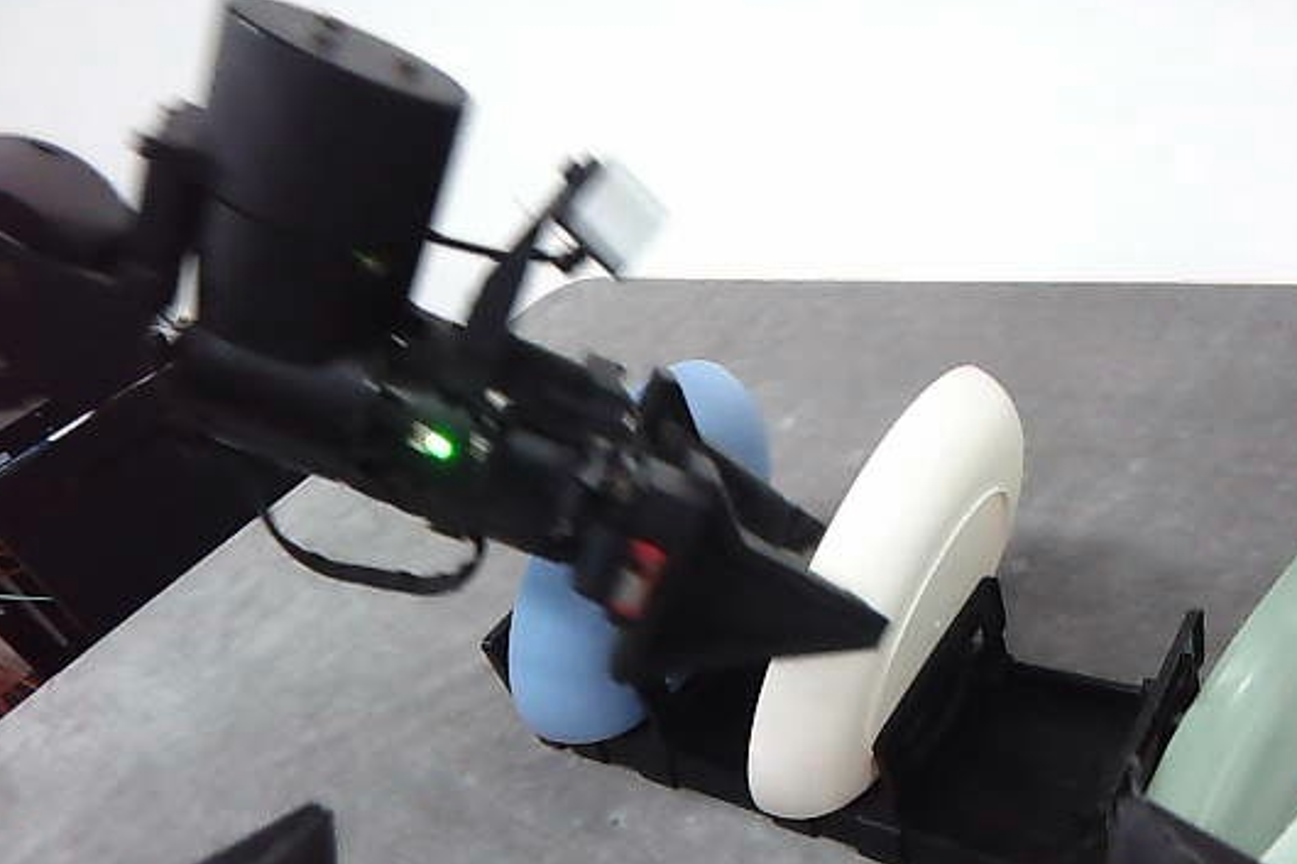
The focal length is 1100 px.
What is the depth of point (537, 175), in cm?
107.2
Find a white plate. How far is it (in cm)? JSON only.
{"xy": [918, 527], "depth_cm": 36.6}
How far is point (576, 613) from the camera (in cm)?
46.8
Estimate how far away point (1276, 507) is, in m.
0.571
